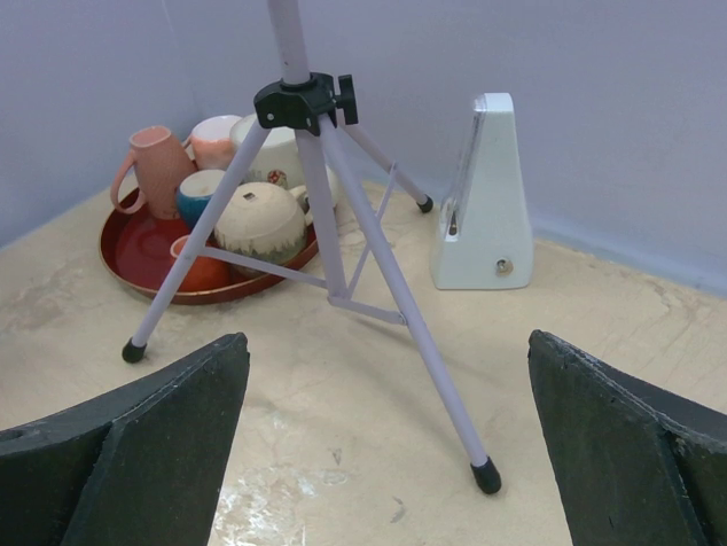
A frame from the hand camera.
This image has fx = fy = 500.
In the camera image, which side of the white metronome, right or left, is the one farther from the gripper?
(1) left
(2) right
2
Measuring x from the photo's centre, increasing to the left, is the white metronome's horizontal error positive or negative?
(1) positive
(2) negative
2
